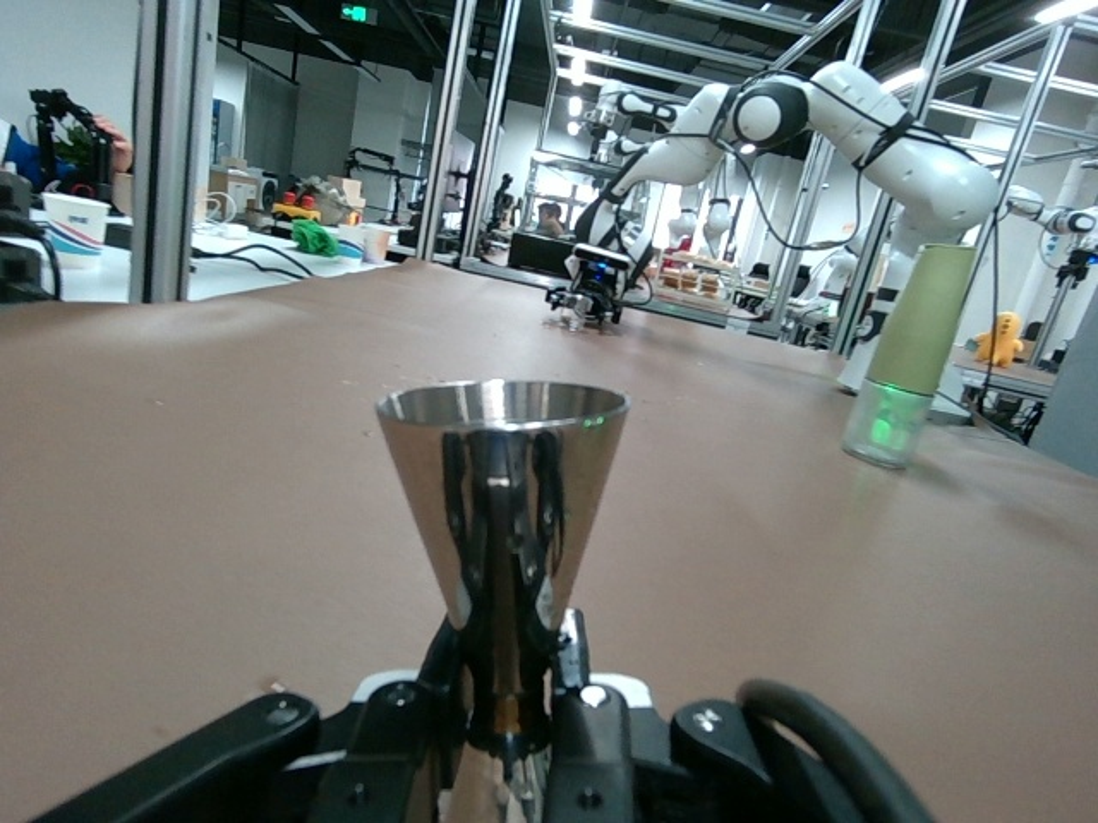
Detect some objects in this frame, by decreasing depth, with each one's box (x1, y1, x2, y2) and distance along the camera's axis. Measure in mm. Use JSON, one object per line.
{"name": "white paper cup", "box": [364, 225, 393, 264], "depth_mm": 1680}
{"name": "green cloth", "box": [292, 219, 338, 257], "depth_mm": 1574}
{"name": "white paper cup", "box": [336, 225, 365, 262], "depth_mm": 1540}
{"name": "white paper cup", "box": [43, 192, 110, 269], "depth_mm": 853}

